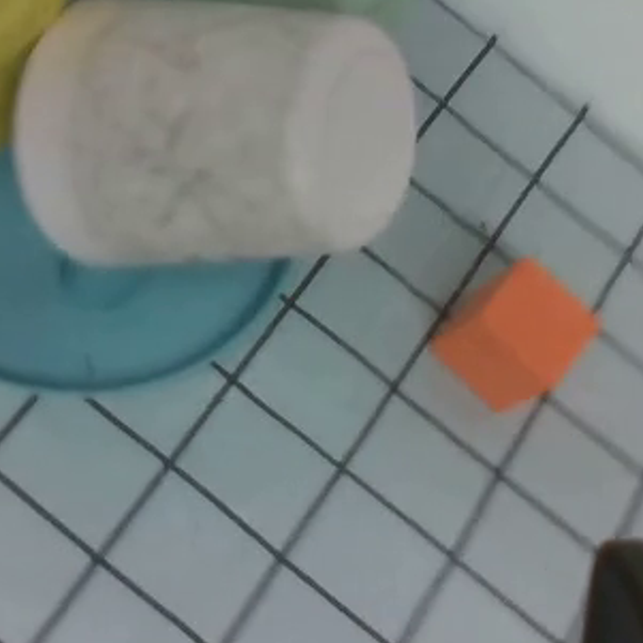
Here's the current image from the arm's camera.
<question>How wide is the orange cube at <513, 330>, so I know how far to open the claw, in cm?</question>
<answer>5.2 cm</answer>
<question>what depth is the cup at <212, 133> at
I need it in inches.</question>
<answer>12.7 in</answer>
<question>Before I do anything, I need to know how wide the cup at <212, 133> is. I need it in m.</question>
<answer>0.068 m</answer>
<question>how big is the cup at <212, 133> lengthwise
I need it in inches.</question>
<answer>4.2 in</answer>
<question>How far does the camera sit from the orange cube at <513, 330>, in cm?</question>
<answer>46.5 cm</answer>
